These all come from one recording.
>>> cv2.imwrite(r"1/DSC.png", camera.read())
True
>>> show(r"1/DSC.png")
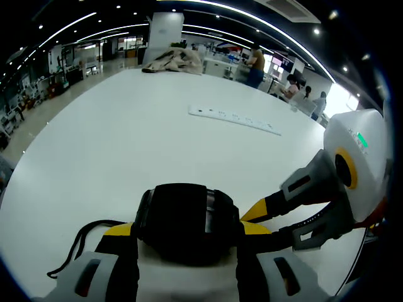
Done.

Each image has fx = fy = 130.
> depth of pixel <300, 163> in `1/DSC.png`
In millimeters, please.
279 mm
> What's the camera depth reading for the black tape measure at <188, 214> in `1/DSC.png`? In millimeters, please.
73 mm
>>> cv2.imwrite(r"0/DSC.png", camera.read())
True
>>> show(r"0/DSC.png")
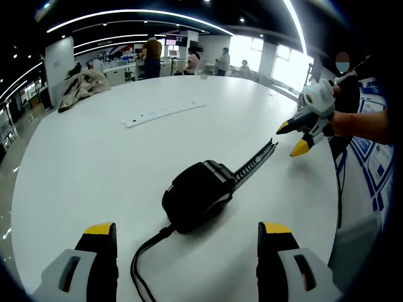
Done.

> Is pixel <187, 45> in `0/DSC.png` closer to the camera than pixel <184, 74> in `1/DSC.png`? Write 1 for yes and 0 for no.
0
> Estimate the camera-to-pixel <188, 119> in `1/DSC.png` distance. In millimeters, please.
299 mm
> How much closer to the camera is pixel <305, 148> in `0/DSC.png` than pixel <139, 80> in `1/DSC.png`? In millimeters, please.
264 mm
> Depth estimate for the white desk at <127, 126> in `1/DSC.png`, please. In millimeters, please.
249 mm
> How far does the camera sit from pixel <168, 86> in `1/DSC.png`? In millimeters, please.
448 mm
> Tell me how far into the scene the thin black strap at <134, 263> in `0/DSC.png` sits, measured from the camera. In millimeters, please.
113 mm
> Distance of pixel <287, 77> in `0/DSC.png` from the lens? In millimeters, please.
3065 mm
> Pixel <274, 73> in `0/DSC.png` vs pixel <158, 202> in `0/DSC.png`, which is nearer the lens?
pixel <158, 202> in `0/DSC.png`
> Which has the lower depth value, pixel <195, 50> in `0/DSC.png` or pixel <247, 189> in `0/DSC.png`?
pixel <247, 189> in `0/DSC.png`
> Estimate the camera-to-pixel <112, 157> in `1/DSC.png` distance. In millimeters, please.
191 mm
